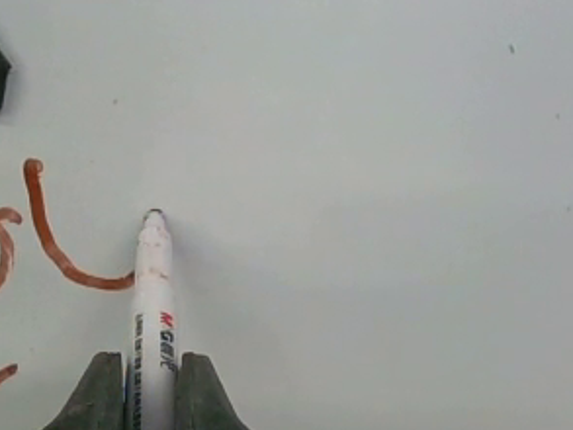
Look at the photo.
Q: Tell me the distance between the camera and the spot at <196, 321>. Round it.
A: approx. 19 cm
Q: Tell me by how much the spot at <509, 257> is farther from the camera than the white marker at <151, 315>. Round it.
A: approx. 6 cm
Q: Is the spot at <528, 423> farther from the camera than the spot at <49, 331>? Return a boolean.
A: true
Q: I want to know how far the spot at <280, 301> is from the camera. Round it.
A: approx. 20 cm
Q: Need depth of the spot at <519, 83> from the camera. Round it.
A: approx. 19 cm
Q: Work out how far the spot at <196, 321> is from the white marker at <151, 315>. Round it.
A: approx. 5 cm
Q: Could you estimate how far the spot at <472, 12> is from the camera? Round it.
A: approx. 18 cm
